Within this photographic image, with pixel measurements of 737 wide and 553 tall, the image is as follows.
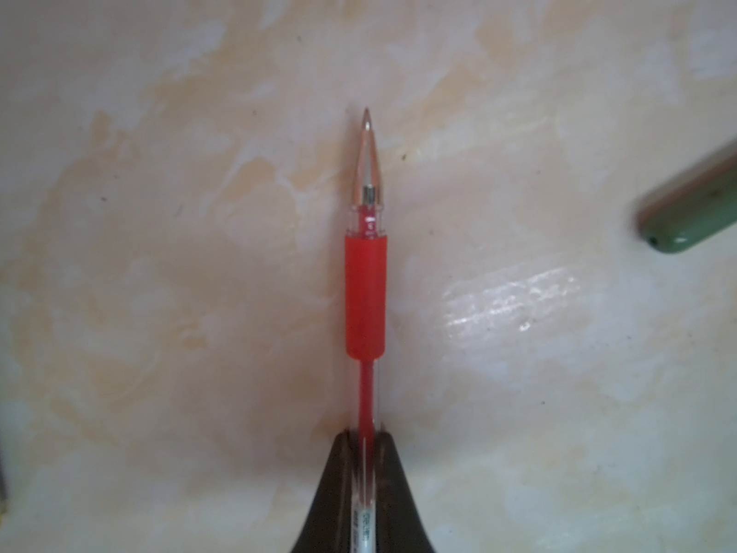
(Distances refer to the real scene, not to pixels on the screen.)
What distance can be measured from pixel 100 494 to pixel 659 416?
17.9 cm

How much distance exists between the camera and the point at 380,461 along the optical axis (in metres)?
0.08

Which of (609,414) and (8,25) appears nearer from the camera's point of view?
(8,25)

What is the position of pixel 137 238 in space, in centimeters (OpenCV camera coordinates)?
(-6.0, -0.9, 7.8)

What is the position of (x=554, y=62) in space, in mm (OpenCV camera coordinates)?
(42, -45, 70)

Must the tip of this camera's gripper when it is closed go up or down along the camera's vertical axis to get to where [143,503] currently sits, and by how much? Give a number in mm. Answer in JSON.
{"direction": "down", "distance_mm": 21}

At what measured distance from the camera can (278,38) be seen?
2.65 inches

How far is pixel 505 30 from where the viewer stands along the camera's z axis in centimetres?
6.8

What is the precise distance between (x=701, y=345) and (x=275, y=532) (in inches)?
5.65

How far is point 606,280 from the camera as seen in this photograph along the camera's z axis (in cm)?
8.5

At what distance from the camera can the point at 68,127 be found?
0.232 feet

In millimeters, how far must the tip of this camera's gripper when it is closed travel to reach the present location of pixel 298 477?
24

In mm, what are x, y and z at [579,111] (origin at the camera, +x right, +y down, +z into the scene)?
(50, -36, 73)

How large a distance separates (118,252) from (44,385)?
0.156 ft

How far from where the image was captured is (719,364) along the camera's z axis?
0.306 feet

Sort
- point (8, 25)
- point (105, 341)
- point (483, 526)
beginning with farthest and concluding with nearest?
1. point (483, 526)
2. point (105, 341)
3. point (8, 25)

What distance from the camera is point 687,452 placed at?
0.335 feet

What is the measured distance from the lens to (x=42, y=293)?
0.08 m

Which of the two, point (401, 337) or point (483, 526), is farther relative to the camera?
point (483, 526)

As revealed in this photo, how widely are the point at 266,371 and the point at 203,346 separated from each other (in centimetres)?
1.9

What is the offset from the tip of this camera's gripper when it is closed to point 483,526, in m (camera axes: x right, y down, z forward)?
(0.042, 0.031, 0.014)

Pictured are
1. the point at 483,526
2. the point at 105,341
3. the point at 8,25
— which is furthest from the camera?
the point at 483,526

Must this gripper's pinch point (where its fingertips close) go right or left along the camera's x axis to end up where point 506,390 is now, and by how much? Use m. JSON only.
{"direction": "right", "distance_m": 0.044}

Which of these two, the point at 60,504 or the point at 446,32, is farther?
the point at 60,504

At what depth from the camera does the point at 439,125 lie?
0.07 meters

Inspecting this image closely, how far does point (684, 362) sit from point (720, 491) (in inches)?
2.02
